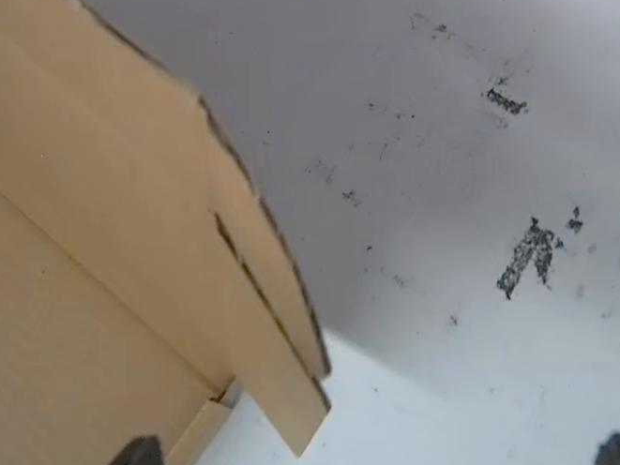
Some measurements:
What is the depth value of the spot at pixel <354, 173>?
That's 14.6 inches.
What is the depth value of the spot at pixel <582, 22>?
That's 15.6 inches.
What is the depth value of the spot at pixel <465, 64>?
That's 15.3 inches.
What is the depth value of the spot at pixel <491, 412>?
That's 13.2 inches.
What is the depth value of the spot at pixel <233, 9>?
That's 15.8 inches.
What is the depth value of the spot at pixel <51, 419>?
That's 13.3 inches.
